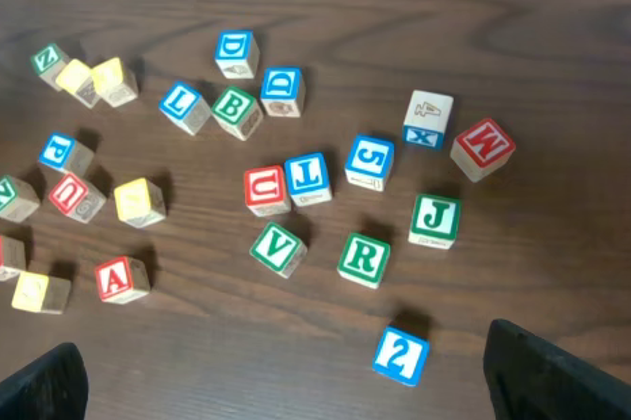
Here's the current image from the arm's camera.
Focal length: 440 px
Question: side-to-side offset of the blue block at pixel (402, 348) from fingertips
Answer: 8.5 centimeters to the right

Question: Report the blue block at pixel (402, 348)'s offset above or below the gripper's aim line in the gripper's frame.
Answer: 13.1 centimeters down

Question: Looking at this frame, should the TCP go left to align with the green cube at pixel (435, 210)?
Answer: no

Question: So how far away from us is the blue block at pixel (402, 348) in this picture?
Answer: around 28.6 centimeters

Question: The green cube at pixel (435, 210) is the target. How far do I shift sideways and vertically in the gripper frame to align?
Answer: 11.4 centimeters to the right and 5.7 centimeters down

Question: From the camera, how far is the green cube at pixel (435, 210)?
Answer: around 30.6 centimeters

